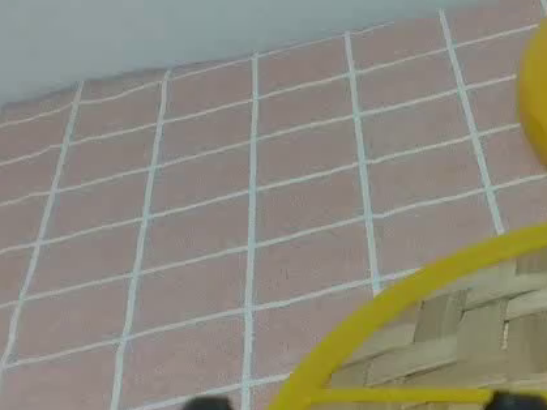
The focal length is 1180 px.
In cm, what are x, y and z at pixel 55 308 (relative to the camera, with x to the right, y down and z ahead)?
(-8.3, 4.0, 45.8)

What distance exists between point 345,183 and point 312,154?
1.12 inches

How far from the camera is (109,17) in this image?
22.65 inches

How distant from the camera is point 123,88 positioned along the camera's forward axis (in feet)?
1.921

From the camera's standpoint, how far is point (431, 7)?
0.567 m

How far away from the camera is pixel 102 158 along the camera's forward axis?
0.538m

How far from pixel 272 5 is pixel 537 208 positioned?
0.205 meters

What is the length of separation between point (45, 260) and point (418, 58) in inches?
7.29

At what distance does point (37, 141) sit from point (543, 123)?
0.846ft

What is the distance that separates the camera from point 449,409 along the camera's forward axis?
12.62 inches

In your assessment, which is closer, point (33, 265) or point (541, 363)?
point (541, 363)

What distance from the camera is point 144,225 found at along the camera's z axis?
1.592ft

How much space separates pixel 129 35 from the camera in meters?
0.581

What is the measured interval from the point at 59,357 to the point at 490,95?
201mm

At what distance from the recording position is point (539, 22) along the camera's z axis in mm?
516

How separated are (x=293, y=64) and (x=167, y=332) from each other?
17.7cm

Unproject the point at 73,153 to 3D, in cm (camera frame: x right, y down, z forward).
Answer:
(-9.2, -2.4, 55.1)

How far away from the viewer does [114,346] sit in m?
0.428

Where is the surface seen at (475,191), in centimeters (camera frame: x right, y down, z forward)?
(7.5, -0.5, 43.4)
